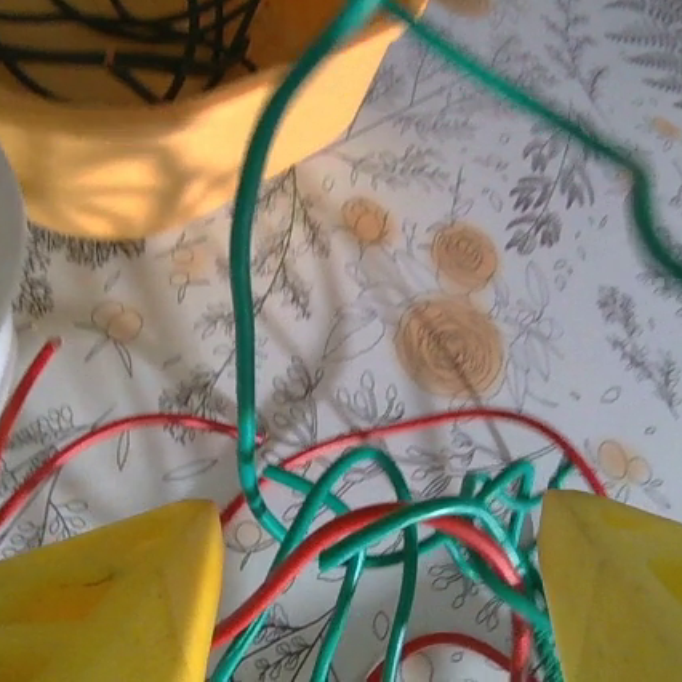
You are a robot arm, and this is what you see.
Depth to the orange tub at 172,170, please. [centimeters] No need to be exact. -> about 16 cm
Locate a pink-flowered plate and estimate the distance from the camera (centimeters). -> pink-flowered plate not visible
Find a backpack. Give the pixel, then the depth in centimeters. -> not in this picture
